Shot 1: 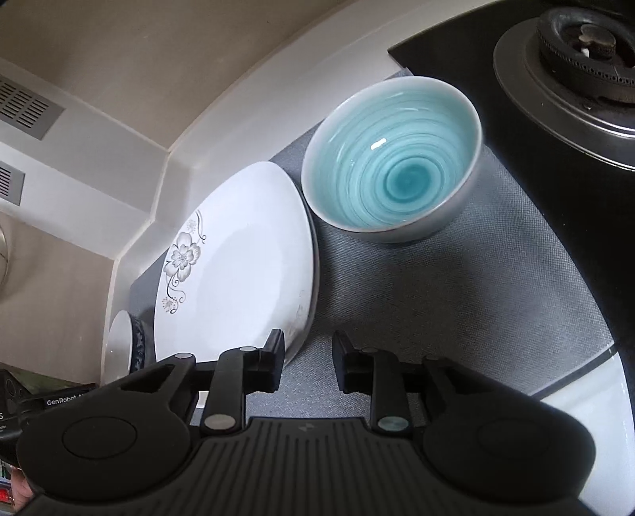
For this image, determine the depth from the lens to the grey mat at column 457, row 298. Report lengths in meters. Close to 0.154 m.
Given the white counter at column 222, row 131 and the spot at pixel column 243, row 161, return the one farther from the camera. The white counter at column 222, row 131 lies farther out.
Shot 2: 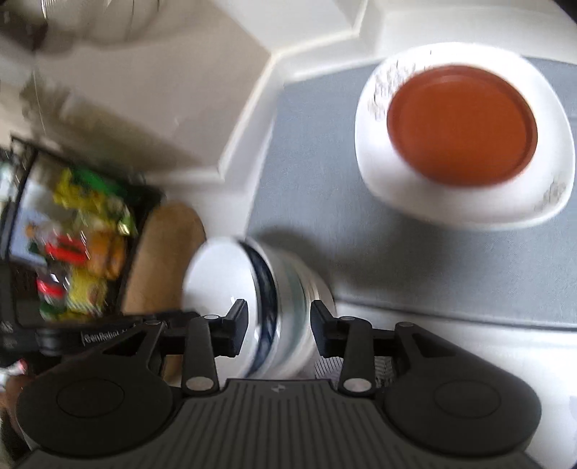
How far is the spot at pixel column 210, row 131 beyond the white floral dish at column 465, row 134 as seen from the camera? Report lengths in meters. 0.126 m behind.
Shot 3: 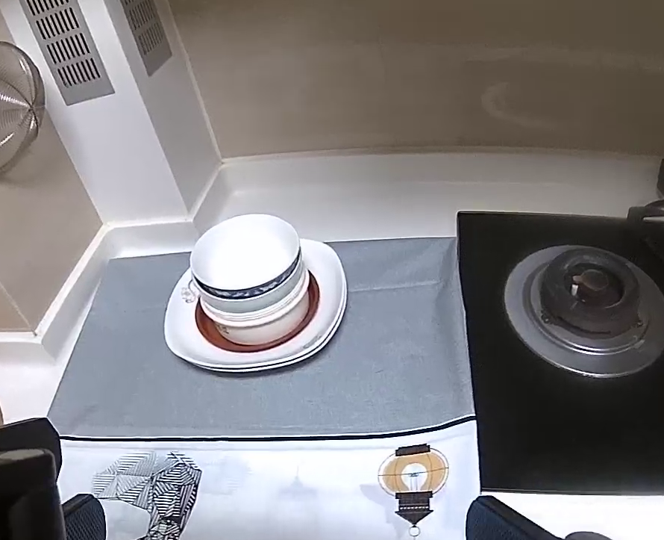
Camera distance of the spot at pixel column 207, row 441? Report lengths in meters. Roughly 0.542 m.
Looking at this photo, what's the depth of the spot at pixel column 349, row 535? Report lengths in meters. Depth: 0.447 m.
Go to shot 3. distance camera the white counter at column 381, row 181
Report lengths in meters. 0.827 m from the camera.
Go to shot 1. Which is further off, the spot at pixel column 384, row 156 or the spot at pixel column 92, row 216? The farther one is the spot at pixel column 92, row 216.
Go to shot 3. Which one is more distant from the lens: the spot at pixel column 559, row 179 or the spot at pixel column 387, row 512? The more distant is the spot at pixel column 559, row 179.
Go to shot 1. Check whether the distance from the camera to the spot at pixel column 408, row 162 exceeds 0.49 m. no
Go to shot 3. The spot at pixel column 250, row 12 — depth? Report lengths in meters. 0.694 m or so.
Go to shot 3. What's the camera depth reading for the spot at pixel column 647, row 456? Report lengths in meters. Estimated at 0.453 m.
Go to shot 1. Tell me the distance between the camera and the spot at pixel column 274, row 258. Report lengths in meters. The spot at pixel column 274, row 258 sits about 0.236 m away.
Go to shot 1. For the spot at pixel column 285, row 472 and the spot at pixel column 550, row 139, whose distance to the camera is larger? The spot at pixel column 550, row 139 is deeper.
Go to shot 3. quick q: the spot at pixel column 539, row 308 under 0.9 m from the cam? yes
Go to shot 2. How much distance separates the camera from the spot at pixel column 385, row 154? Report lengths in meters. 0.224 m, roughly.
